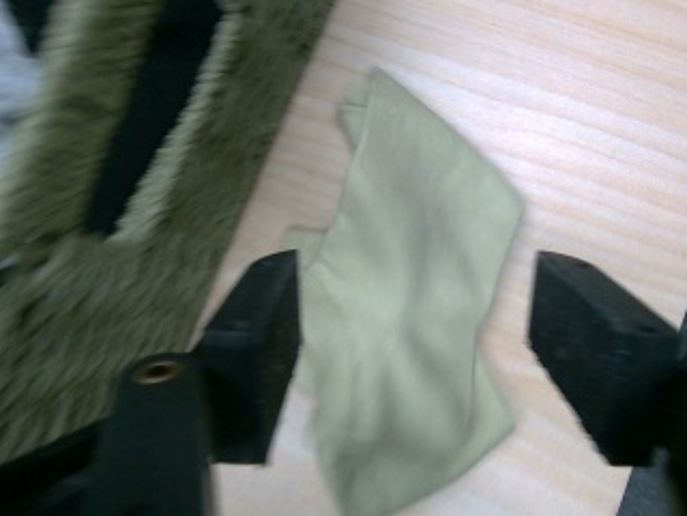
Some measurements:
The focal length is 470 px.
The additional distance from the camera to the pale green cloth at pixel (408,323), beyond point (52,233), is 0.09 m.
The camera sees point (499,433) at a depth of 0.19 m.
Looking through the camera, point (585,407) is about 0.08 m away.
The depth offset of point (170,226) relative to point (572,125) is -0.04 m.
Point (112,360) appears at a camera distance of 0.16 m.
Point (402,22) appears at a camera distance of 0.21 m.
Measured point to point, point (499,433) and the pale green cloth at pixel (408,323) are 0.06 m apart.
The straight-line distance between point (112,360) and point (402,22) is 0.18 m.
